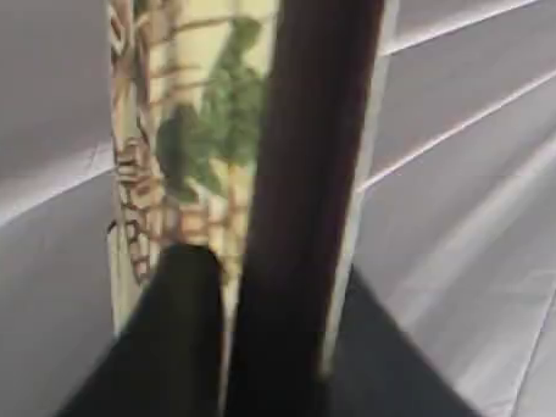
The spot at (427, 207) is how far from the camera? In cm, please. 149
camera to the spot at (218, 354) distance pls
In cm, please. 10
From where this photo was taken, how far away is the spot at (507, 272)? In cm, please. 159
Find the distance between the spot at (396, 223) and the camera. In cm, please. 150
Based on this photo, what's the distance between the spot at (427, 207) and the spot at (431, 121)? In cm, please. 14
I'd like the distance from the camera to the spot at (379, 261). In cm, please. 153
